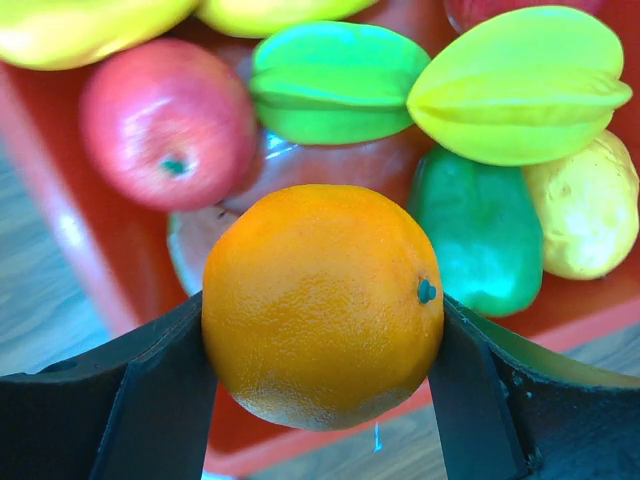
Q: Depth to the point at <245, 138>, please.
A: 176mm.
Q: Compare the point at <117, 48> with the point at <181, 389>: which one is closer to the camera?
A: The point at <181, 389>.
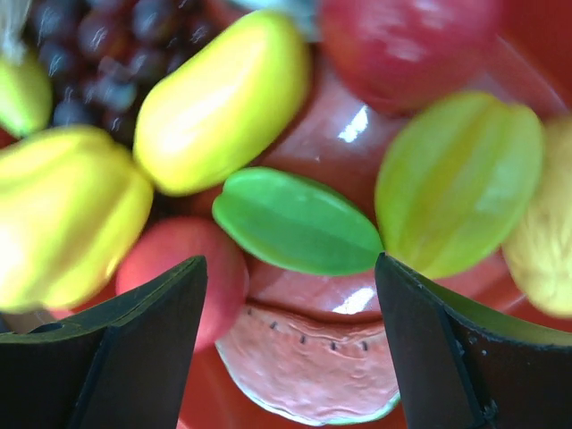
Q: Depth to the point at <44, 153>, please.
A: 164mm.
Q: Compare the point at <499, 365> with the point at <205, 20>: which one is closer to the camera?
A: The point at <499, 365>.
